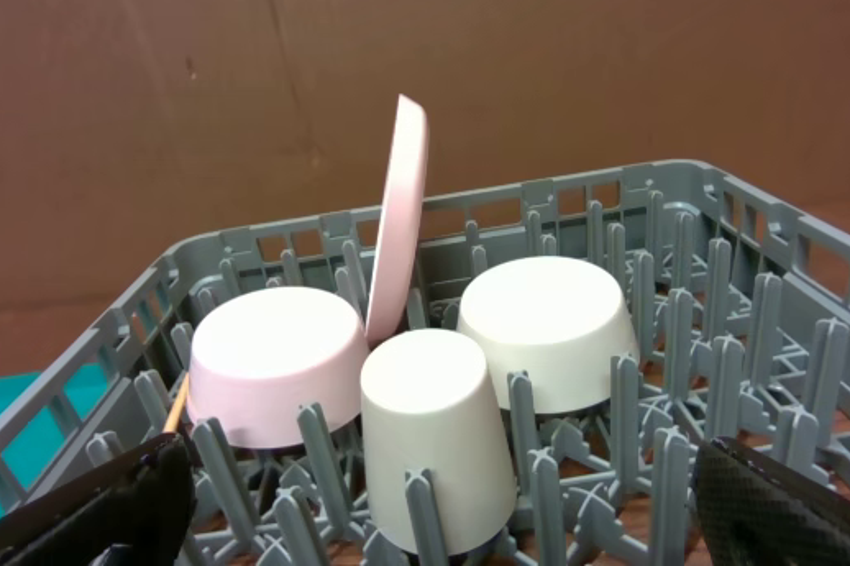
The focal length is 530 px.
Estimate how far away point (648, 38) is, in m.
0.526
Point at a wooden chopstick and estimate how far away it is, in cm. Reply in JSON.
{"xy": [179, 407], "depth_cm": 31.8}
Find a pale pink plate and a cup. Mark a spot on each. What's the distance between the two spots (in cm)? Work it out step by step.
Pale pink plate: pixel (406, 174), depth ~ 31.2 cm
Cup: pixel (432, 419), depth ~ 21.1 cm
Offset in the image plane ~ 11.6 cm
Depth offset = 31.2 - 21.1 = 10.1 cm
Total distance = sqrt(offset in the image plane**2 + depth offset**2) = sqrt(11.6**2 + 10.1**2) = 15.4 cm
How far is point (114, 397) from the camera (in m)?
0.347
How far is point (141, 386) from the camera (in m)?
0.300
